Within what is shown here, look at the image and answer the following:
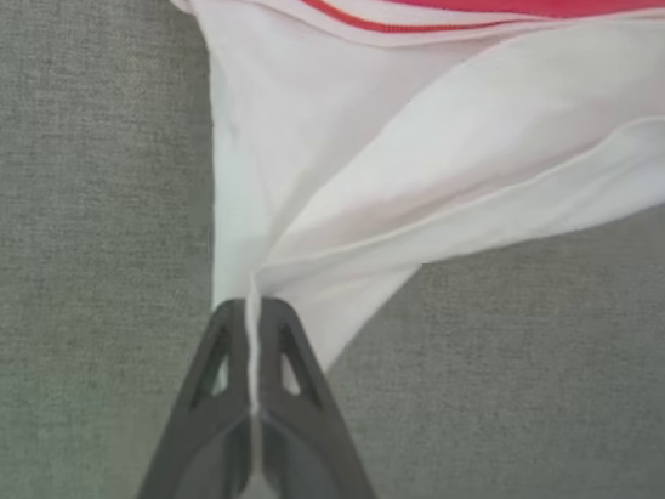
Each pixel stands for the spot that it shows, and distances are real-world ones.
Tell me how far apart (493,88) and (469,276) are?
0.174 feet

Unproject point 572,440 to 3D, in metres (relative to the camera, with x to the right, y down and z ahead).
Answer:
(0.071, 0.057, 0.191)

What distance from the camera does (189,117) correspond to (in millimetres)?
157

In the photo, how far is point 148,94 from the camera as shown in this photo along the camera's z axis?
155mm

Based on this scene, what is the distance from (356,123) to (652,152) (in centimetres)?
8.5

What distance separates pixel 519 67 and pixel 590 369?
9.1 centimetres

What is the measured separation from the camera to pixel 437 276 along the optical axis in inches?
6.86

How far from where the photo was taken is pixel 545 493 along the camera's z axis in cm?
19.4

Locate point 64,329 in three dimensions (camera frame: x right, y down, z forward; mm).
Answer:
(-71, 21, 152)

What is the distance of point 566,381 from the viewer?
0.614 feet

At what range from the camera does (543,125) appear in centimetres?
17.0

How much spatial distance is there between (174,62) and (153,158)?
2.7 cm

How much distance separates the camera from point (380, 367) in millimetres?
172

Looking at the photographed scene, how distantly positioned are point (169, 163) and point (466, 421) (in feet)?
0.368

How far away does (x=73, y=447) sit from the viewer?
15.4 cm

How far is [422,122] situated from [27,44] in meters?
0.106

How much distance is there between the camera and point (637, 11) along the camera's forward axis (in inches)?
7.38

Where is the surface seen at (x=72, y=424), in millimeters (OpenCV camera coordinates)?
(-69, 47, 154)
